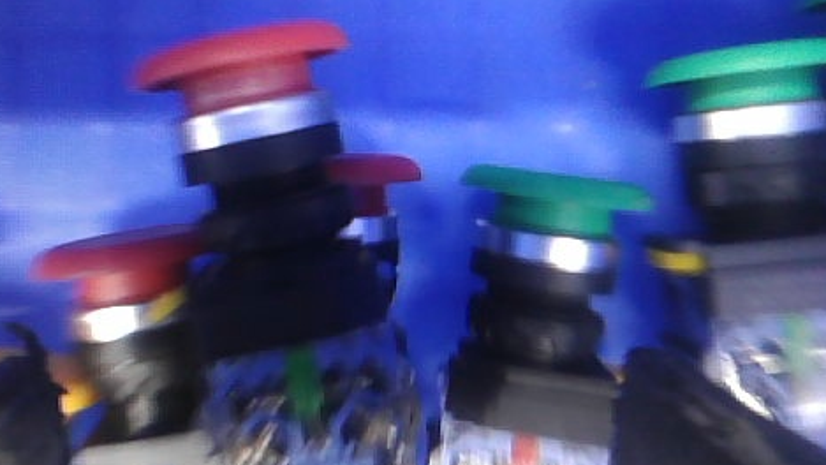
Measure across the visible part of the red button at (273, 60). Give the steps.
Actual size ~ 3.4 cm
Endpoints: (147, 87), (348, 45)
Apparent size = sqrt((348 - 147)**2 + (87 - 45)**2) = 205 px
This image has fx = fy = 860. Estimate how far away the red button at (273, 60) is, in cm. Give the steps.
Depth = focal length * actual size / apparent size = 860 * 3.4 / 205 = 14.3 cm
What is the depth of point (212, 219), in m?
0.145
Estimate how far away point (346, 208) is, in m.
0.145
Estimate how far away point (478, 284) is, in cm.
19.1
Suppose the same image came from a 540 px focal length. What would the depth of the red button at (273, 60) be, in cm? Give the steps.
Depth = focal length * actual size / apparent size = 540 * 3.4 / 205 = 9.0 cm
